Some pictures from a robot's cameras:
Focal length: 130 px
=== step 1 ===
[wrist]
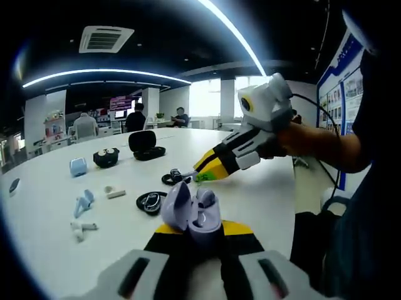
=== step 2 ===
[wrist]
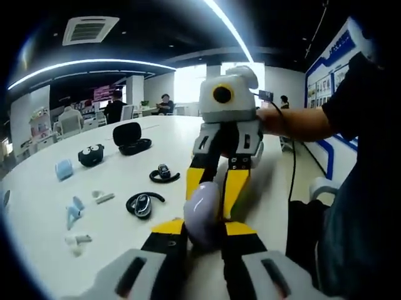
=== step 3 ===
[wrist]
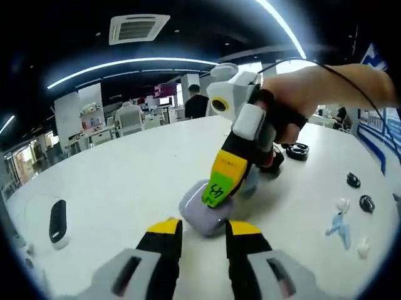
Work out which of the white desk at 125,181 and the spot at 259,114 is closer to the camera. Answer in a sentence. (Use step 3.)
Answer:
It looks like the spot at 259,114 is nearer.
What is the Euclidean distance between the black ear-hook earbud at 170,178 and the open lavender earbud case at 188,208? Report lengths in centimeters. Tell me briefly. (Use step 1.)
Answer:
12.9 cm
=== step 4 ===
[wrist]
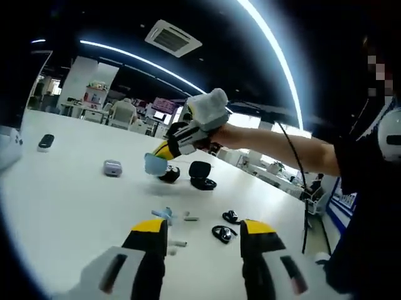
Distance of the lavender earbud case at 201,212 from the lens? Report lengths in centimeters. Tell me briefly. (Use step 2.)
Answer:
Estimated at 8.5 cm.
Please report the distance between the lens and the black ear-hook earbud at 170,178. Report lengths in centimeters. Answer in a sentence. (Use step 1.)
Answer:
The camera is 21.5 cm from the black ear-hook earbud at 170,178.
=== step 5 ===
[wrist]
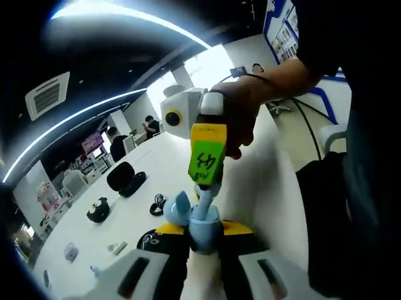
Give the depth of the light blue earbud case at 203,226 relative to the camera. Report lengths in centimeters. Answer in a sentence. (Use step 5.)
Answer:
It's 7.7 cm away.
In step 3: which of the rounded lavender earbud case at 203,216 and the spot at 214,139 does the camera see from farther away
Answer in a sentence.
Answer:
The spot at 214,139, it's more distant.
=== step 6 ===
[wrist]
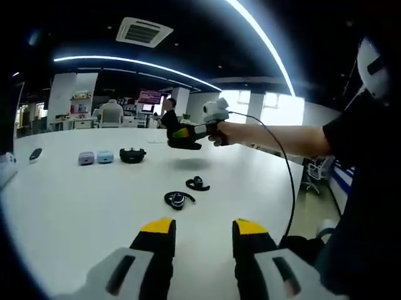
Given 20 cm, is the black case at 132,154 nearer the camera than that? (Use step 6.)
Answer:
nope
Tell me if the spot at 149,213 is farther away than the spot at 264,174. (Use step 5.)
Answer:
yep
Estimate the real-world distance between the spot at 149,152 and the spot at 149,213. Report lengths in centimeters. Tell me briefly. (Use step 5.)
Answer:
~45.1 cm
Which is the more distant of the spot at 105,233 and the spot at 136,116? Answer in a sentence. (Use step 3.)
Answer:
The spot at 136,116 is more distant.
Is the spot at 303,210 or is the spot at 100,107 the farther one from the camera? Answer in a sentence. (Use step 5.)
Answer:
That's the spot at 100,107.
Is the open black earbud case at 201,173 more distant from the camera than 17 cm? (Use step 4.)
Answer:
yep
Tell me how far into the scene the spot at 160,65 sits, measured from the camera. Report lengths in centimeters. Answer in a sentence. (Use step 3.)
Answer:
It's about 369.1 cm away.
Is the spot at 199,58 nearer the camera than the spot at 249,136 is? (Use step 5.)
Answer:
nope
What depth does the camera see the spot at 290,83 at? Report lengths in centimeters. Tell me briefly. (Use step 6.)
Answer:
Roughly 268.3 cm from the viewpoint.
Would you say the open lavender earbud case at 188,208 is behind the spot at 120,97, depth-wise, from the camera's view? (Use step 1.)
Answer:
nope
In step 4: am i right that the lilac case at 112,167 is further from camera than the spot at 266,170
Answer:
nope
